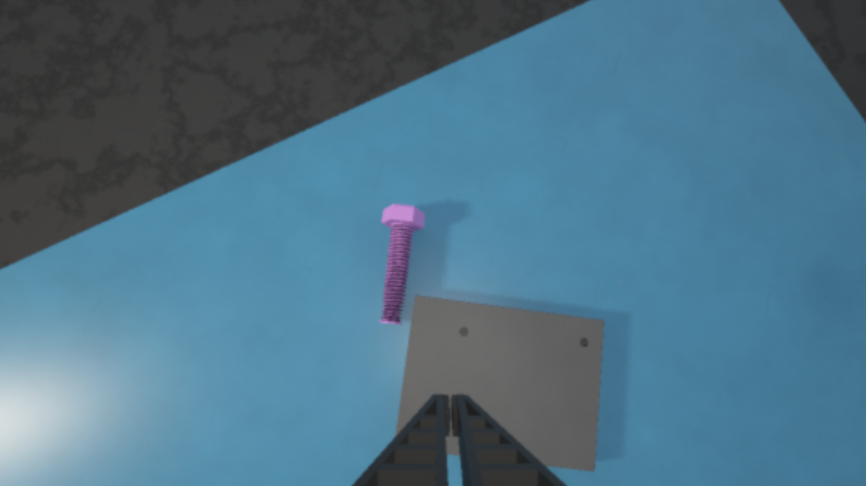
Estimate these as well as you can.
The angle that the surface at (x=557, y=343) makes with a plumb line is 90°.
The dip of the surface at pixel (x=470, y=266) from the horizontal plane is 0°.
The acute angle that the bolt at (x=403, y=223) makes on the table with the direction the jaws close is 85°.
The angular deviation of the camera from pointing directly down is 13°.
